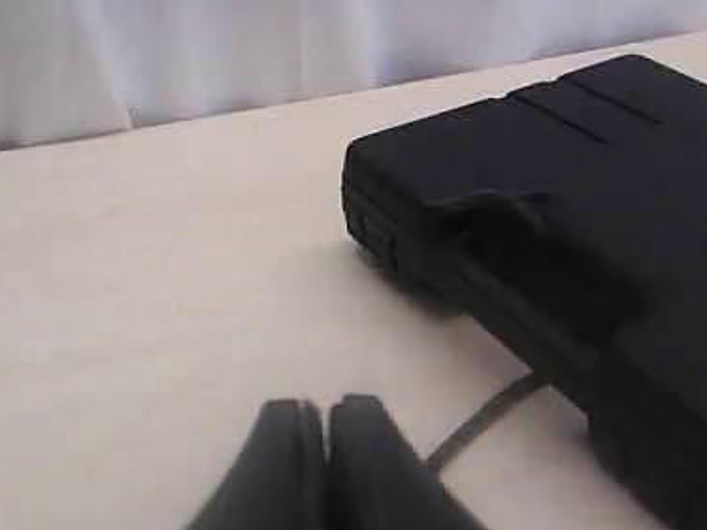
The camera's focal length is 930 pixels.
Input: What's the straight distance from the case near 700,304 over to point 357,121? Tell me briefly.
Output: 342 mm or so.
Input: Could you estimate how far the case near 700,304 is from the camera? Tell me briefly.
Output: Looks like 358 mm.
Input: What's the depth to point 387,355? Answer in a sentence.
Output: Its depth is about 432 mm.
Input: Out of point 296,285 and point 357,121, which one is the farther away? Answer in a sentence.
Output: Point 357,121 lies farther out.
Input: Please compute the straight-line distance between point 289,255 and point 296,285. Tell me briefly.
Output: Best guess: 32 mm.
